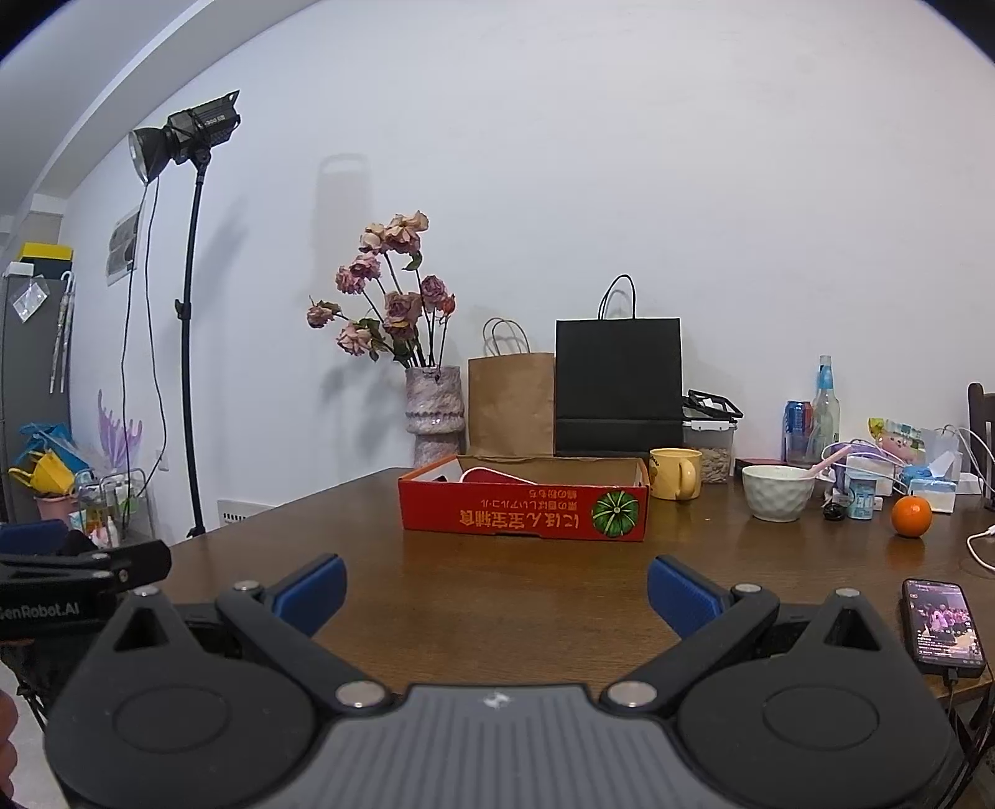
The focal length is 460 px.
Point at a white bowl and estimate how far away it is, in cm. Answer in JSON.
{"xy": [778, 493], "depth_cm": 55.6}
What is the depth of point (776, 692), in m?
0.050
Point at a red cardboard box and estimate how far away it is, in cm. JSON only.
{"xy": [578, 498], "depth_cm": 55.3}
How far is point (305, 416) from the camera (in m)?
1.239
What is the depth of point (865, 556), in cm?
41.2
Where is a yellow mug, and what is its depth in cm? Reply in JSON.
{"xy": [675, 470], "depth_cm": 72.6}
